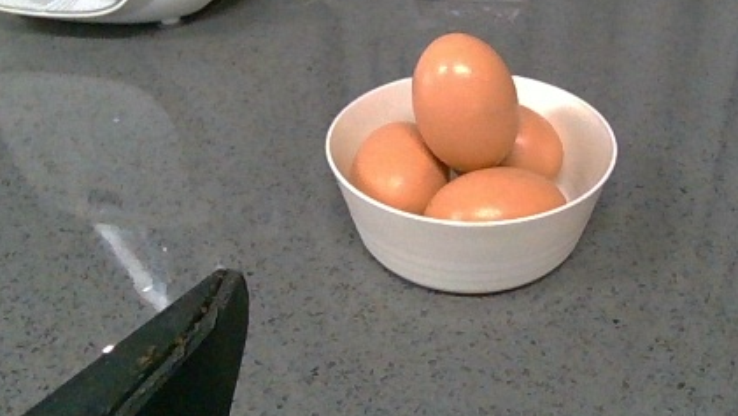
Q: How far apart are the fingertips and the white bowl at pixel <472, 243> in millimeters? Answer in JSON.
A: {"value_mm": 145}
